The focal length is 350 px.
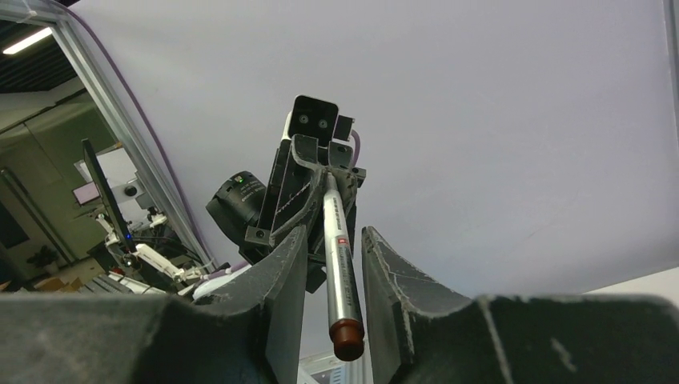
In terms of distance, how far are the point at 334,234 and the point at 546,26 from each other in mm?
672

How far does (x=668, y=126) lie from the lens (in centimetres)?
66.0

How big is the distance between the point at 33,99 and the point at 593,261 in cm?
565.8

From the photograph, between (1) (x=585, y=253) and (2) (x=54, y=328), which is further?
(1) (x=585, y=253)

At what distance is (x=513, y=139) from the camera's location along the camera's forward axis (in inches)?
27.04

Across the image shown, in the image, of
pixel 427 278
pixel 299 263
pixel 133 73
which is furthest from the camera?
pixel 133 73

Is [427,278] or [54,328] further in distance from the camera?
[427,278]

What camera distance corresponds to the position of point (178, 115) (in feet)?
2.32

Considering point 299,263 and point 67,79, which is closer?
point 299,263

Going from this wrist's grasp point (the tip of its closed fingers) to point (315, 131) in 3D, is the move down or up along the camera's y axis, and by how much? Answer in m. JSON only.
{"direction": "up", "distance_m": 0.074}

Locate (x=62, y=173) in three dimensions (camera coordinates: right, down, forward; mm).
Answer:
(-3555, -258, 4431)

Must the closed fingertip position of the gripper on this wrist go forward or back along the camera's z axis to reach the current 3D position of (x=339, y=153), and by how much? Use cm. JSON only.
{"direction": "forward", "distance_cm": 13.9}

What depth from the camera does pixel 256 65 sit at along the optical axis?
666 mm

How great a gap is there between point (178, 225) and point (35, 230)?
17.403 feet

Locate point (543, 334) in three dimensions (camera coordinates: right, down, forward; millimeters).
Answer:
(19, 13, 32)

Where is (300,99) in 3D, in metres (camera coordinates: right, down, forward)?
(-0.034, -0.085, 0.315)

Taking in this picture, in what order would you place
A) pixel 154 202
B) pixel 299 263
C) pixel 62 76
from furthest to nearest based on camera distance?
pixel 62 76
pixel 154 202
pixel 299 263

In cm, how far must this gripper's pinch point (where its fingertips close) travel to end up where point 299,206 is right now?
9.7

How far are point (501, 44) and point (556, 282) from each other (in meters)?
0.54

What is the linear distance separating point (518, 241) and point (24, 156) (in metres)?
5.71

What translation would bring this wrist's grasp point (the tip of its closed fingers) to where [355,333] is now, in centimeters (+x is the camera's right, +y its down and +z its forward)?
(0.7, 2.6, -4.3)

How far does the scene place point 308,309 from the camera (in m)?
0.85

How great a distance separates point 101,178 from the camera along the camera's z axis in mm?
618

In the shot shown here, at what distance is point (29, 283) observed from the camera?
4.52m

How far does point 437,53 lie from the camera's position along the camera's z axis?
2.099ft

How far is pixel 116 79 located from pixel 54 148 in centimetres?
486.4

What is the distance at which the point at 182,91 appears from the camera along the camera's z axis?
0.69m
